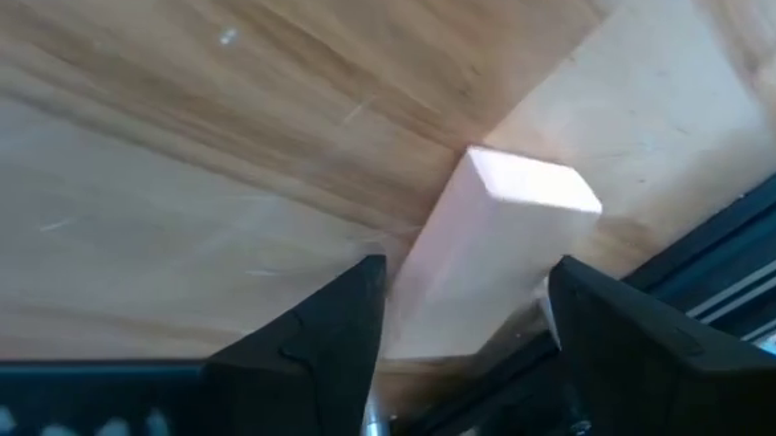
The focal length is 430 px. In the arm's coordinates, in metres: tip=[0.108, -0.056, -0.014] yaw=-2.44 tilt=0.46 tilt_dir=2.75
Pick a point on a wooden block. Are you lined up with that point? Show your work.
Wooden block: pixel (491, 253)
Going straight down, the gripper lands at: (472, 271)
Offset right in the image ~ 0.000 m
Offset up in the image ~ 0.016 m
Image right, in the arm's axes = (cos(yaw), sin(yaw)) = (cos(-2.44), sin(-2.44)) = (-0.764, -0.645)
Image up, in the arm's axes = (-sin(yaw), cos(yaw)) = (0.645, -0.764)
Move = offset right * image right + offset up * image up = 0.000 * (-0.764, -0.645) + 0.016 * (0.645, -0.764) = (0.010, -0.012) m
Target = tip + move = (0.108, -0.056) + (0.010, -0.012) = (0.118, -0.068) m
Length of the move = sqrt(0.010**2 + (-0.012)**2) = 0.016 m
Lined up (within 0.02 m)? 0.016 < 0.02, so yes
